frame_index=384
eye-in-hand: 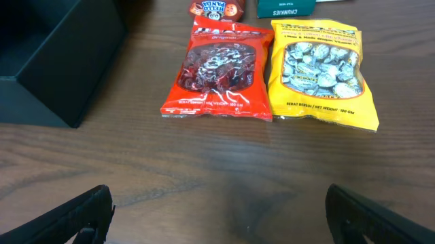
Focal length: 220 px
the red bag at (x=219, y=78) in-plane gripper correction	right 0.1 inches / up 0.7 inches
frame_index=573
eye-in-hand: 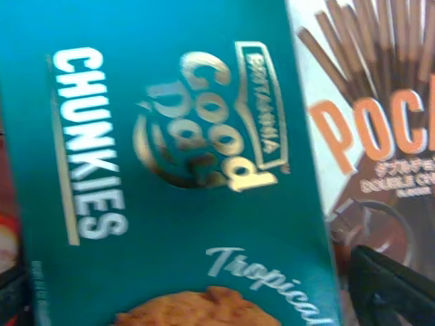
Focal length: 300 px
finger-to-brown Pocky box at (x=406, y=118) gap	3.4 inches
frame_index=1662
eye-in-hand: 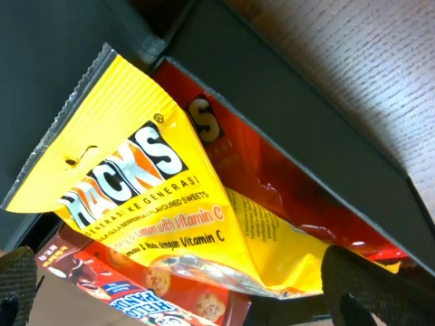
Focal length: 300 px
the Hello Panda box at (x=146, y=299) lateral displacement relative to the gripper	left 0.7 inches
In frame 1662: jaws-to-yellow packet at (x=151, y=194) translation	left 0.4 inches / up 0.3 inches / forward 1.3 inches
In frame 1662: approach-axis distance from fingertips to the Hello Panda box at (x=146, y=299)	2.5 inches
